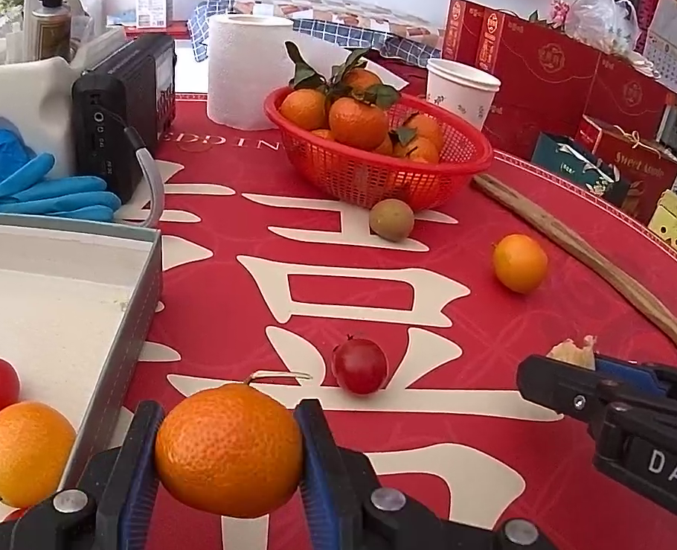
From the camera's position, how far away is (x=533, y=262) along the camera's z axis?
25.7cm

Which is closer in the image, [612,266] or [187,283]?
[187,283]

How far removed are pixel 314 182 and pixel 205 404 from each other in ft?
0.775

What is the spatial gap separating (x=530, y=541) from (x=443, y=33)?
5.634ft

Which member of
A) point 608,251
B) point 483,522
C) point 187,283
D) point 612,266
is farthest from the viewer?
point 608,251

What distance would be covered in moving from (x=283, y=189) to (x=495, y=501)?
23.9 centimetres

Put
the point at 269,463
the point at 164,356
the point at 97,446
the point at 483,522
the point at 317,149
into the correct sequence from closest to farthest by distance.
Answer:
1. the point at 269,463
2. the point at 97,446
3. the point at 483,522
4. the point at 164,356
5. the point at 317,149

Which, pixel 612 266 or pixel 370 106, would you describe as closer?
pixel 370 106

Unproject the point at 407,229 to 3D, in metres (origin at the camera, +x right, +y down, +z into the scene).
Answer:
(0.043, -0.028, 0.282)

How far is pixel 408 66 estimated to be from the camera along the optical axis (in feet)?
4.724

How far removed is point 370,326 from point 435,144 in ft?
0.628

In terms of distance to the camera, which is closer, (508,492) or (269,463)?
(269,463)

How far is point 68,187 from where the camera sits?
22.6 centimetres

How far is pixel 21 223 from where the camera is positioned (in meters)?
0.184

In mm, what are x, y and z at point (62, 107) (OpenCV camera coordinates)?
(-157, -104, 222)

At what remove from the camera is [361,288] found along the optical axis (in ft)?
0.813

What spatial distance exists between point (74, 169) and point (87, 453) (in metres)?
0.197

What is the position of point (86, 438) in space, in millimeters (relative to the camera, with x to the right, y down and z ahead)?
(-74, 50, 115)

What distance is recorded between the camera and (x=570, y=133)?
1383 millimetres

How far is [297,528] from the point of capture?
0.460ft

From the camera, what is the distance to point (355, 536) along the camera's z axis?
0.236 feet

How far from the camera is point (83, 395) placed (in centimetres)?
15.6

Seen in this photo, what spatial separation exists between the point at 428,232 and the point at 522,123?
128.6 centimetres
